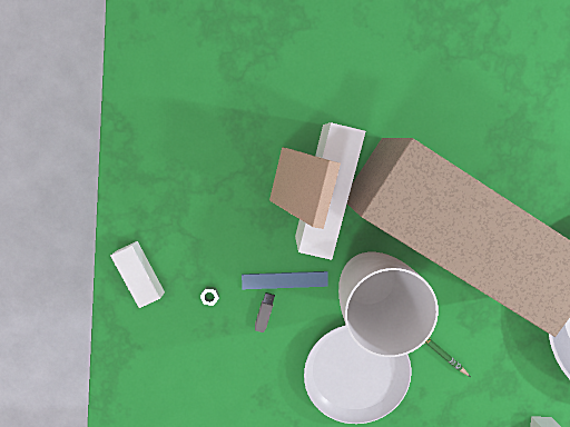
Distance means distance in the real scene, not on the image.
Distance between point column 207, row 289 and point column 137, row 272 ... 8.2 centimetres
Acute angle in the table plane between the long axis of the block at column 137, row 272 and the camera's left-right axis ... 65 degrees
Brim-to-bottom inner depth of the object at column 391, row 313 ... 11.1 centimetres
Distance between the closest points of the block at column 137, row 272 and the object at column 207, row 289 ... 4.4 centimetres
